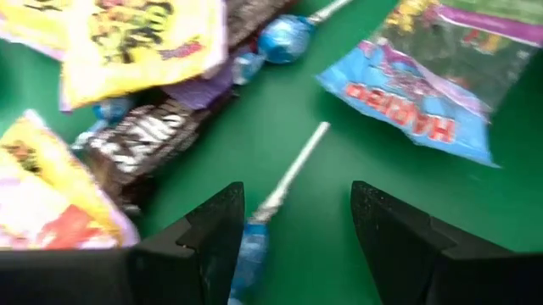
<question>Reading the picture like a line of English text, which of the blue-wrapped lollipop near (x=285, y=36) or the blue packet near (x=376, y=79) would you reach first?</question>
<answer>The blue-wrapped lollipop.</answer>
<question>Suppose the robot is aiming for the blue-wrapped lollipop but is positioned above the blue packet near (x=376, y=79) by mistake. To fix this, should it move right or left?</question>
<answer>Left.</answer>
